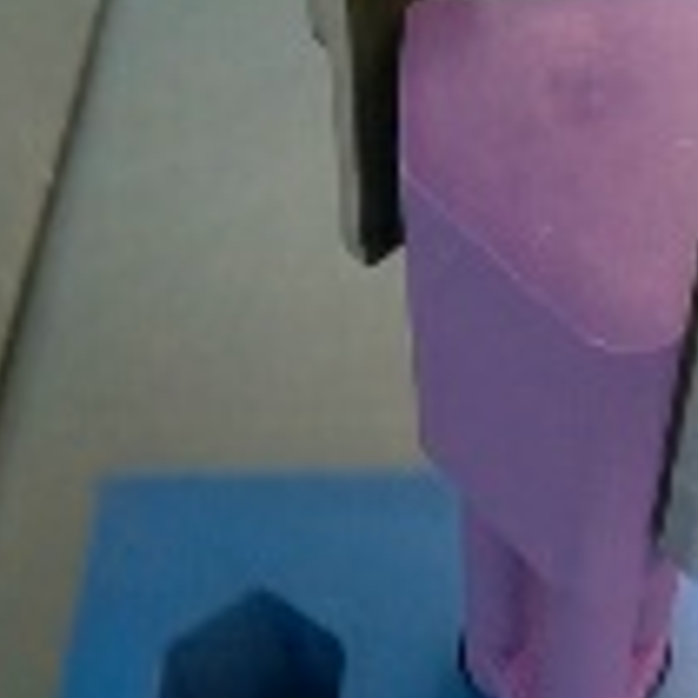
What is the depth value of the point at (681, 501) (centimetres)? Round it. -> 13 centimetres
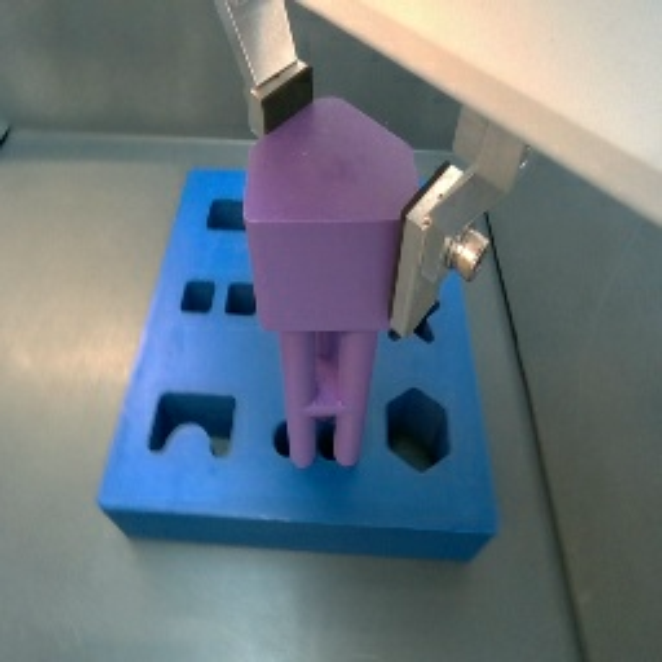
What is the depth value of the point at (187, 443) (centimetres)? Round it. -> 24 centimetres
